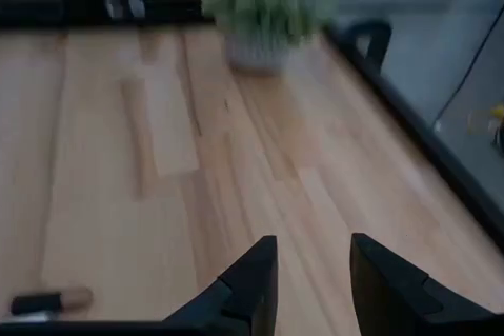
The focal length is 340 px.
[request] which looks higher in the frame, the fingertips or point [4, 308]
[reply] The fingertips.
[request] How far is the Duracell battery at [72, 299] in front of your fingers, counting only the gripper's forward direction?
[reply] 0.101 metres.
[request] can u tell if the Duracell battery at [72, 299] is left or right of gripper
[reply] Left.
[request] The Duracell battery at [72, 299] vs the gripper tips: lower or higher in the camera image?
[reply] Lower.
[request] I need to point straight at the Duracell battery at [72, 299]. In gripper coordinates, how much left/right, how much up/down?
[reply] 0.153 metres left; 0.099 metres down.
